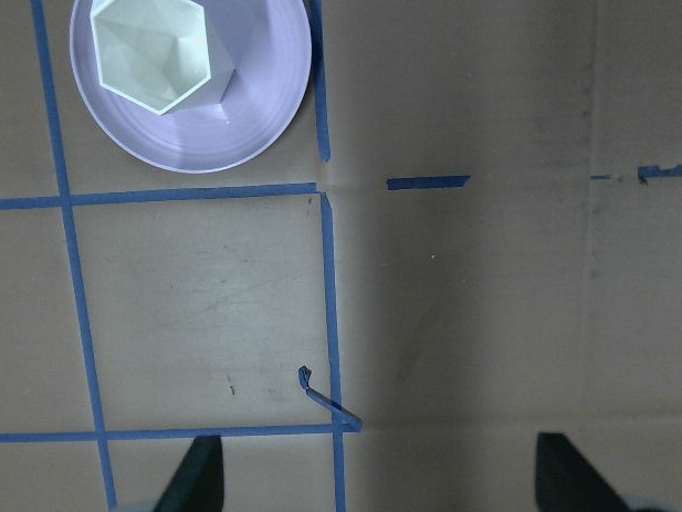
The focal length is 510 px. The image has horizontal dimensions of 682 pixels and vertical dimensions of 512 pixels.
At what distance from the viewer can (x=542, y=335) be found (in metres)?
0.49

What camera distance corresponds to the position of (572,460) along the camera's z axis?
0.415 feet

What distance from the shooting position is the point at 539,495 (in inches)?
5.68

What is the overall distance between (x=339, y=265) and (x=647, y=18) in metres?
0.34

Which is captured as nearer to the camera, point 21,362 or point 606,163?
point 606,163

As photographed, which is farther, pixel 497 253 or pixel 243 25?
pixel 497 253

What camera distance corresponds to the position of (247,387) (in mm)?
506

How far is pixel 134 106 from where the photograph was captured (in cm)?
44.6

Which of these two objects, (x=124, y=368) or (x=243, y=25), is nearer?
(x=243, y=25)

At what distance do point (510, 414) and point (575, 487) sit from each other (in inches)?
16.26

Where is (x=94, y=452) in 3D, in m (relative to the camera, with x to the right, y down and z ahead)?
(-0.253, 0.202, 0.526)

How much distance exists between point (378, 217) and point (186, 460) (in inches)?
14.07

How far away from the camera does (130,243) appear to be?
0.48m

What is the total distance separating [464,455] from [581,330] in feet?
0.56

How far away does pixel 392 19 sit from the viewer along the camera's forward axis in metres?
0.43

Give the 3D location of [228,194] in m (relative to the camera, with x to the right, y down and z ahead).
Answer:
(-0.103, -0.056, 0.466)

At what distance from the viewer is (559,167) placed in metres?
0.45

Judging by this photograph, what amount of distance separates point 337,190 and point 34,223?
0.28 metres

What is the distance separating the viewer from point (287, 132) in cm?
45.3

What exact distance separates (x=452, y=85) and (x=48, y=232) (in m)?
0.39

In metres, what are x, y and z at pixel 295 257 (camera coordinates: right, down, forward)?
(-0.042, 0.001, 0.477)
